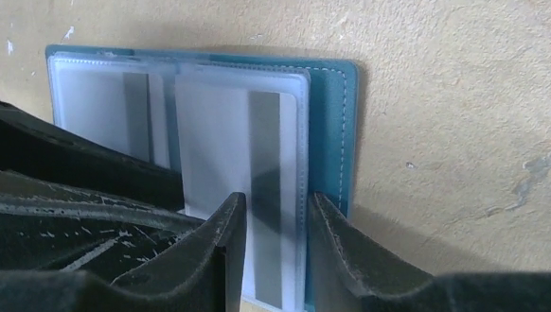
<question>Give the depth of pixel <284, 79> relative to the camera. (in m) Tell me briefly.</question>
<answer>The camera is 0.136 meters from pixel <284, 79>.</answer>
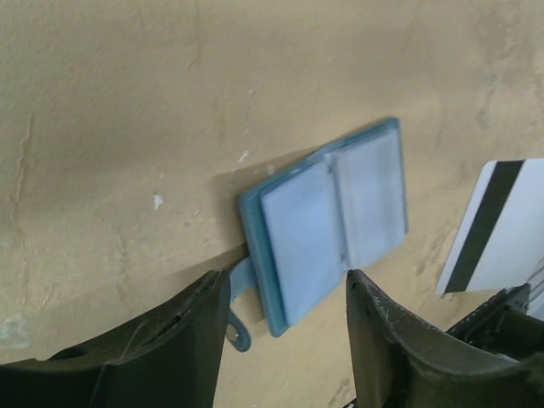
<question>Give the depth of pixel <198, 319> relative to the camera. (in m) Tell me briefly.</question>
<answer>The camera is 0.102 meters from pixel <198, 319>.</answer>
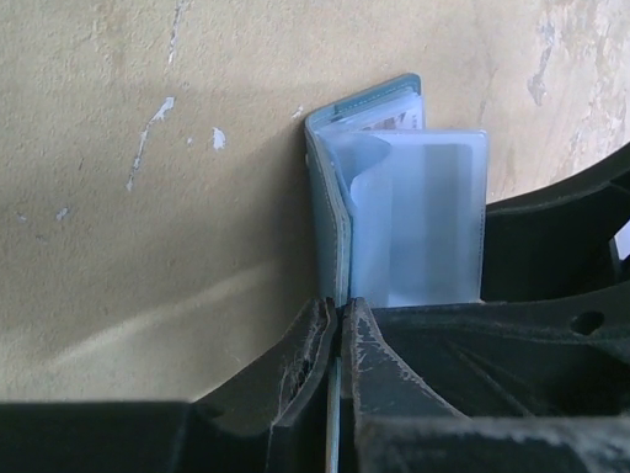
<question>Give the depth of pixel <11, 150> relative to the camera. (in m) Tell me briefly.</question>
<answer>The camera is 0.136 meters from pixel <11, 150>.</answer>
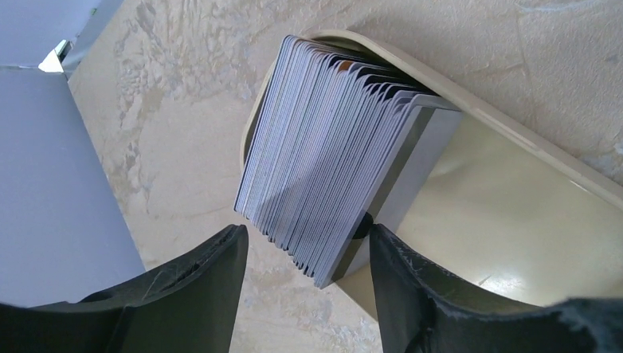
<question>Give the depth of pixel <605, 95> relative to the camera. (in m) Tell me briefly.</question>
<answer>The camera is 0.124 meters from pixel <605, 95>.</answer>
